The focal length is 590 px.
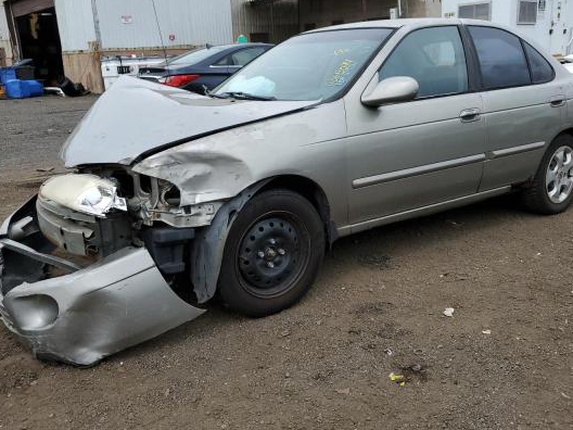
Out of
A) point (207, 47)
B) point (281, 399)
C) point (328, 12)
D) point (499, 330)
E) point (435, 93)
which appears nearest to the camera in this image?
point (281, 399)

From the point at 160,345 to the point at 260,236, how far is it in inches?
32.0

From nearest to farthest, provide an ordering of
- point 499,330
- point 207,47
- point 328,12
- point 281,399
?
point 281,399 → point 499,330 → point 207,47 → point 328,12

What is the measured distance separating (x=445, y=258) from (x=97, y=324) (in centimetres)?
252

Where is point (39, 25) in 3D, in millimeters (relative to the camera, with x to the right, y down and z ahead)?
(-11770, -9034, 28201)

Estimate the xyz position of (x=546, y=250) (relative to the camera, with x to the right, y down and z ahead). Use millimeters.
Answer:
(1969, 267, 4424)

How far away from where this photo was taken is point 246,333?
333cm

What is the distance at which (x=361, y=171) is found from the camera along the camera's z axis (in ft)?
12.2

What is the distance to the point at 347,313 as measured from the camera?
354 centimetres

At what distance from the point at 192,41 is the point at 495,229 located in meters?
20.2

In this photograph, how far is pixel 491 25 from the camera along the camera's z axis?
4733 millimetres

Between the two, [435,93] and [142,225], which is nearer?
[142,225]

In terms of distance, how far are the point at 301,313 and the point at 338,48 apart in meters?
1.92

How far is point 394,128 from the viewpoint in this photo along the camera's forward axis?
12.6 feet

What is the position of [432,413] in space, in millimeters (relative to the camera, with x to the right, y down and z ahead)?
(648, 878, 2614)

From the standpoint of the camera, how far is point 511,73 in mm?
4675

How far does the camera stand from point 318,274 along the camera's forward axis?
4.08 metres

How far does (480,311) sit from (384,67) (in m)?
1.69

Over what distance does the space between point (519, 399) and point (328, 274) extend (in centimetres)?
167

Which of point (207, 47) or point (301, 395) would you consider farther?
point (207, 47)

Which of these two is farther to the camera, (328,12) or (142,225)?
(328,12)

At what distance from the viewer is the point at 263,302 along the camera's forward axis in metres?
3.44

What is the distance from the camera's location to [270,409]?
8.80ft
